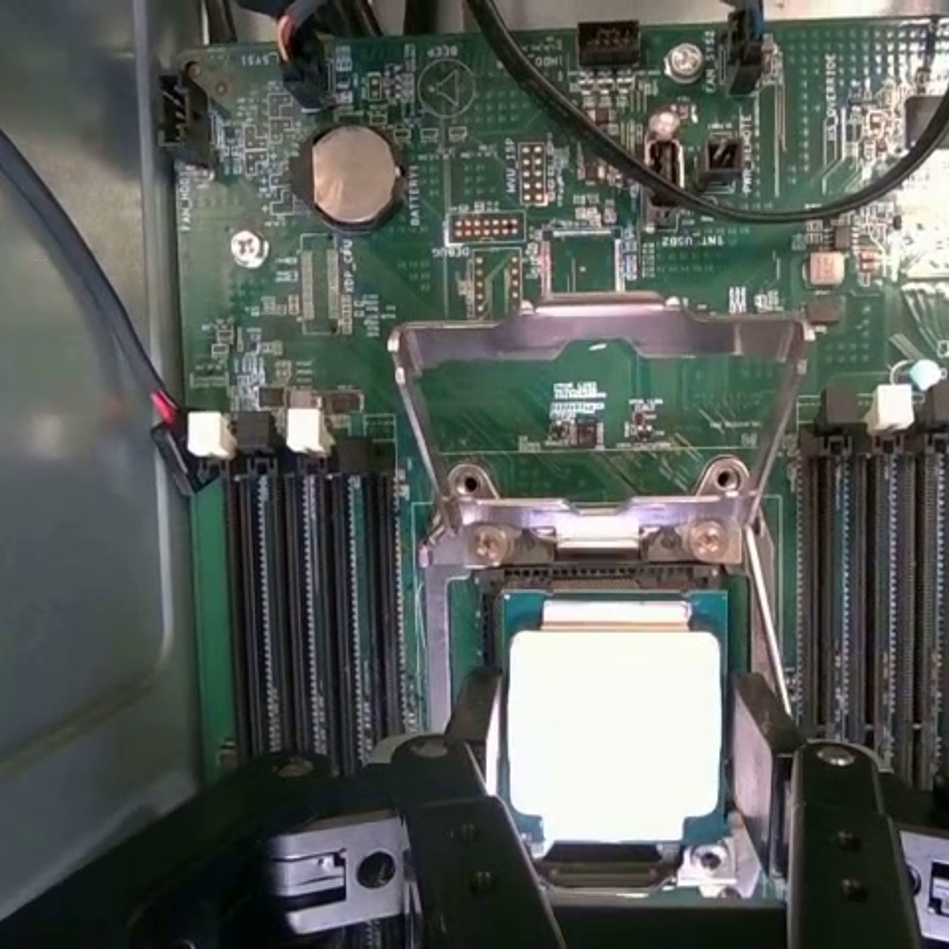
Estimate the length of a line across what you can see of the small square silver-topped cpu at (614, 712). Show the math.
Physical size ≈ 3.9 cm
Opposite edges: (614, 633), (614, 841)
Size in the image = 841 − 633 = 208 px
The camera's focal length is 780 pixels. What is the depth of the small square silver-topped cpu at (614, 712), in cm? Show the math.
Depth = focal length × physical size ÷ size in the image = 780 × 3.9 ÷ 208 = 14.6 cm
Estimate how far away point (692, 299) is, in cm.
16.7
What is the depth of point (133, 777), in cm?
15.6
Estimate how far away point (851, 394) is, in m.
0.149
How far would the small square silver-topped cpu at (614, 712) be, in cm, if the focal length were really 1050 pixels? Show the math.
Depth = focal length × physical size ÷ size in the image = 1050 × 3.9 ÷ 208 = 19.7 cm
